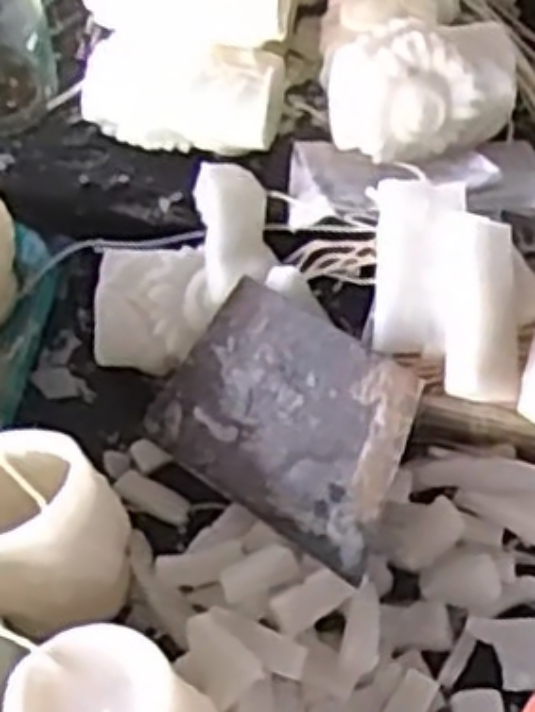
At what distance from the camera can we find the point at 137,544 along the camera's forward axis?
58.8 centimetres

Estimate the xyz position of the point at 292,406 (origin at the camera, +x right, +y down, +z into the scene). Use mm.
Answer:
(12, 24, 559)

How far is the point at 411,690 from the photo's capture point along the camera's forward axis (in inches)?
20.48

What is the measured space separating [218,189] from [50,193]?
0.308 ft

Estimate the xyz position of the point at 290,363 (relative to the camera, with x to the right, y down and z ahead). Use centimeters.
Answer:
(1.1, 0.4, 56.0)

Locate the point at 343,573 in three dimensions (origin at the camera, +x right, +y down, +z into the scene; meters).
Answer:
(0.034, 0.099, 0.531)

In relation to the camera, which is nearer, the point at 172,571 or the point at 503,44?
the point at 172,571

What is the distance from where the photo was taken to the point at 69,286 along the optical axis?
66.6 centimetres

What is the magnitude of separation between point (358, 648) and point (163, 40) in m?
0.32

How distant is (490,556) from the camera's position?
1.813 feet

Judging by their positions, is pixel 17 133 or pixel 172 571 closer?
pixel 172 571

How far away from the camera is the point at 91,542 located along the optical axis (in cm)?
51.1

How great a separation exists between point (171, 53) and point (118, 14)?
0.03 meters

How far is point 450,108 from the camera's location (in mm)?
607

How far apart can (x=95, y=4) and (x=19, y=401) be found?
0.20 meters

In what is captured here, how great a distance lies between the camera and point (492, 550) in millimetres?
558

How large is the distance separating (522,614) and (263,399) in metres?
0.16

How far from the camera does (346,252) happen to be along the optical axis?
587 mm

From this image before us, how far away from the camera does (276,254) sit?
61.1cm

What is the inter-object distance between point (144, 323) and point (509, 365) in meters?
0.19

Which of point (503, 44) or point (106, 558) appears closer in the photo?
point (106, 558)
